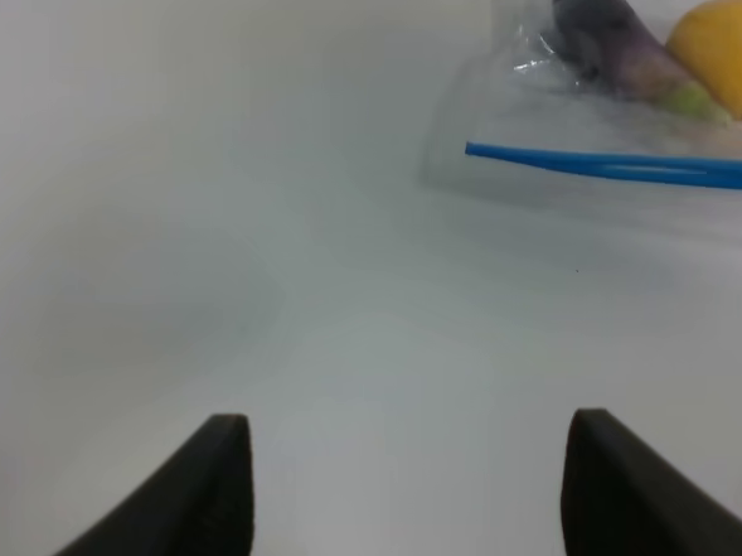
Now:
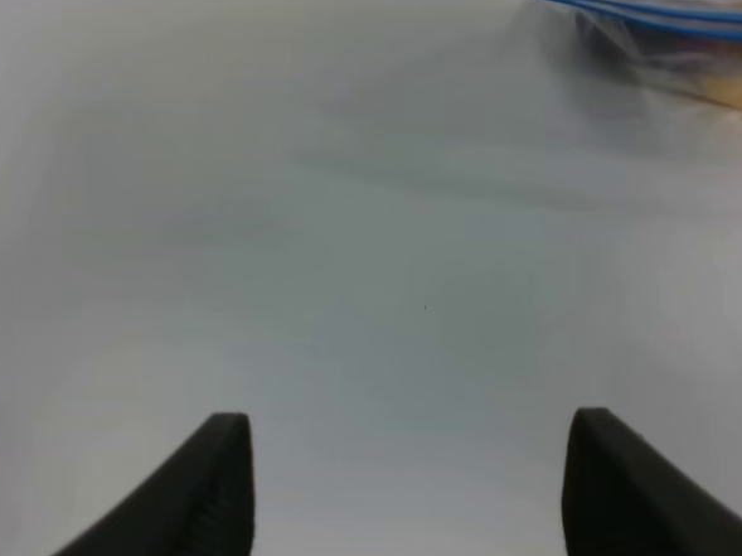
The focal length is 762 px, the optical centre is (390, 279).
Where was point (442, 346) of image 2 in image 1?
[403, 194]
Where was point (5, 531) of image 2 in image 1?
[53, 283]
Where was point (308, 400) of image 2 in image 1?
[295, 220]
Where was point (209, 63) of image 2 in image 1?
[237, 2]
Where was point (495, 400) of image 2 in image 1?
[441, 231]
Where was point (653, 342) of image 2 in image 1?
[566, 203]
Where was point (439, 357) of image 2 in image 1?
[399, 201]
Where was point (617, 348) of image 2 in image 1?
[539, 205]
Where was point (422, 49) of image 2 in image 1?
[406, 6]
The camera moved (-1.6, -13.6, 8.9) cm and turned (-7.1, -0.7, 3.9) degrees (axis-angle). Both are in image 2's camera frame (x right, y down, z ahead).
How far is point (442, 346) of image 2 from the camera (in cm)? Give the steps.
Same point in image 1: (403, 194)
Lens distortion: small
Without the rotation = (403, 194) rotated by (7.1, 0.7, -3.9) degrees = (404, 96)
Parallax in y = 96 - 346 = -250 px
Pixels from centre = 96 - 279 = -183 px
Depth = (focal length · move down - pixels from centre · move ahead) / parallax = (762 · (-13.6) - (-183) · 8.9) / (-250) = (-10363.2 - (-1628.7)) / (-250) = -8734.5 / (-250) = 34.9 cm
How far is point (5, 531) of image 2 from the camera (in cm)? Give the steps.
Same point in image 1: (53, 283)
Lens distortion: small
Without the rotation = (53, 283) rotated by (7.1, 0.7, -3.9) degrees = (60, 211)
Parallax in y = 211 - 531 = -320 px
Pixels from centre = 211 - 279 = -68 px
Depth = (focal length · move down - pixels from centre · move ahead) / parallax = (762 · (-13.6) - (-68) · 8.9) / (-320) = (-10363.2 - (-605.2)) / (-320) = -9758 / (-320) = 30.5 cm
